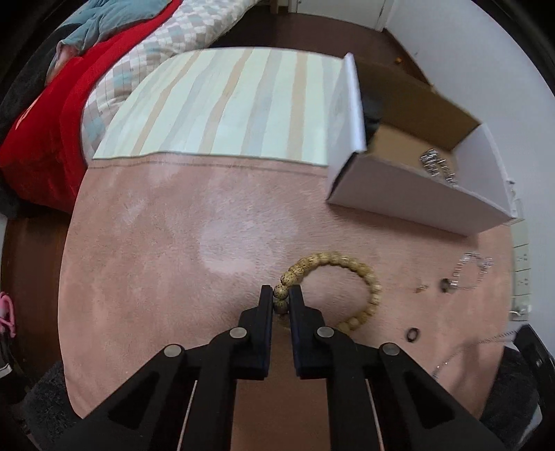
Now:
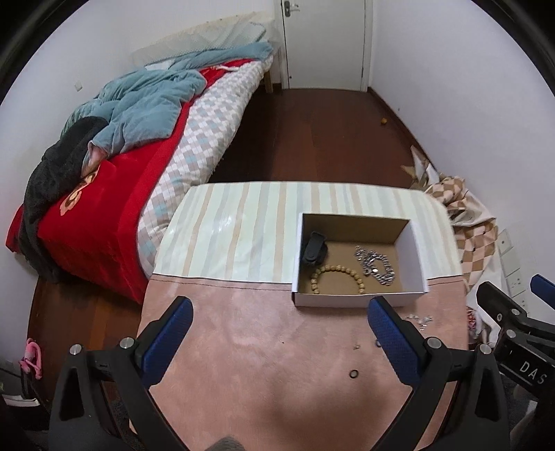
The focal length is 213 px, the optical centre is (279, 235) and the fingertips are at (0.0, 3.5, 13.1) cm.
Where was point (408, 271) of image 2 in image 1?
[477, 185]
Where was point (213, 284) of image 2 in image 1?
[178, 161]
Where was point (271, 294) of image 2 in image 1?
[282, 179]
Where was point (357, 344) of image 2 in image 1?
[422, 283]
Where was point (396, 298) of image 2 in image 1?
[478, 212]
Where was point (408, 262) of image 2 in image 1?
[479, 173]
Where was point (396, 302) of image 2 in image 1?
[465, 225]
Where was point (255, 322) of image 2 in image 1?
[248, 225]
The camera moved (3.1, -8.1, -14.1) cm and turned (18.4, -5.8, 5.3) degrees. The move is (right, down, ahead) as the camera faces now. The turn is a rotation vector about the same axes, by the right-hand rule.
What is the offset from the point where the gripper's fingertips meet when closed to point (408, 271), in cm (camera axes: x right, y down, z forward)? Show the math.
In image 1: (477, 185)
Lens distortion: too large to triangulate
Estimated depth ≈ 28.3 cm
Right of the camera ≈ 19.9 cm
Down from the camera ≈ 5.5 cm
Offset = (right, down, depth) − fingertips = (19.9, 5.5, 28.3) − (0.0, 3.5, 13.1) = (19.9, 2.0, 15.2) cm
Is that point where the fingertips would close? no
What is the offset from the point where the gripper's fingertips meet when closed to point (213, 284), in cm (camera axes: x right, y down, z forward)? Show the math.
In image 1: (178, 161)
Lens distortion: too large to triangulate
Estimated depth ≈ 32.9 cm
Right of the camera ≈ -10.7 cm
Down from the camera ≈ 7.9 cm
Offset = (right, down, depth) − fingertips = (-10.7, 7.9, 32.9) − (0.0, 3.5, 13.1) = (-10.7, 4.4, 19.8) cm
Is that point where the fingertips would close? no
